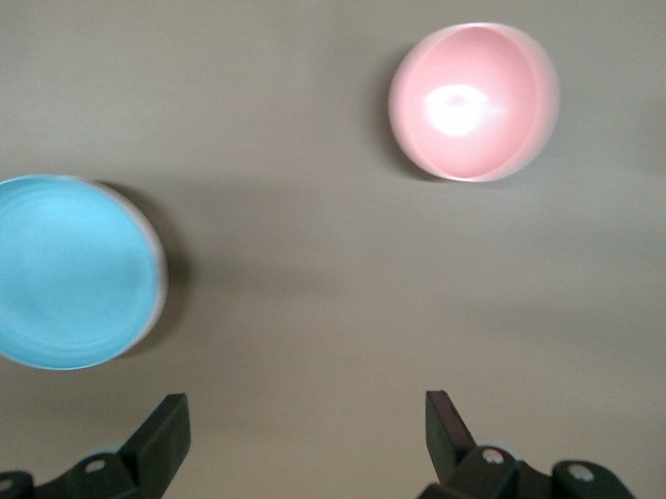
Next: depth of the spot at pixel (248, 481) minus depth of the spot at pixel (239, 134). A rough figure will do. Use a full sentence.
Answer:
The spot at pixel (248, 481) is farther from the camera than the spot at pixel (239, 134) by 79 mm.
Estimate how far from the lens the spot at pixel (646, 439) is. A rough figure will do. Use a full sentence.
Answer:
The image puts the spot at pixel (646, 439) at a depth of 470 mm.
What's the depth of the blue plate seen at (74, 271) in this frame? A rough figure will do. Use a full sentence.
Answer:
From the viewpoint of this photo, the blue plate seen at (74, 271) is 426 mm away.
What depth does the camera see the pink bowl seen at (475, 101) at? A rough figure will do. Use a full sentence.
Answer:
The pink bowl seen at (475, 101) has a depth from the camera of 393 mm.
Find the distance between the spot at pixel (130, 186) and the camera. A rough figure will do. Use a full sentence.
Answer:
In camera coordinates, the spot at pixel (130, 186) has a depth of 426 mm.
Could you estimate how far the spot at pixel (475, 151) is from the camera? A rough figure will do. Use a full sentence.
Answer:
The distance from the camera to the spot at pixel (475, 151) is 401 mm.
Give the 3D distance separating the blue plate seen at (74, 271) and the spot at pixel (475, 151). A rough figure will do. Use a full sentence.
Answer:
Between the blue plate seen at (74, 271) and the spot at pixel (475, 151), the distance is 436 mm.
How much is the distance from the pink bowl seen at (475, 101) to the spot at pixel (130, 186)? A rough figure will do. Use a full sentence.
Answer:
As the crow flies, the pink bowl seen at (475, 101) to the spot at pixel (130, 186) is 365 mm.
